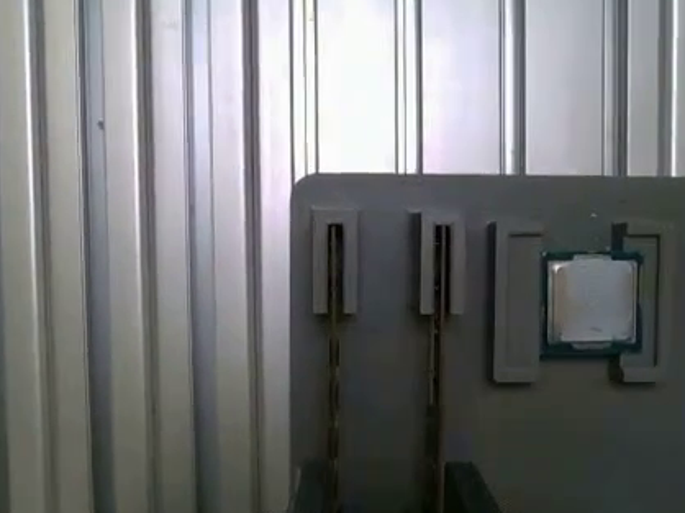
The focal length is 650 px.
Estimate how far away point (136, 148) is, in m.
0.24
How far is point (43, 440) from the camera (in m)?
0.24
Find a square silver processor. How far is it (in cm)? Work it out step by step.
Pixel: (594, 289)
Endpoints: (591, 347), (593, 255)
Span in the image = √((593 - 591)² + (347 - 255)²) = 92 px
True span ≈ 3.2 cm
Depth = focal length · true span / span in the image = 650 · 3.2 / 92 = 22.6 cm
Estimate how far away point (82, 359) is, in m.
0.24
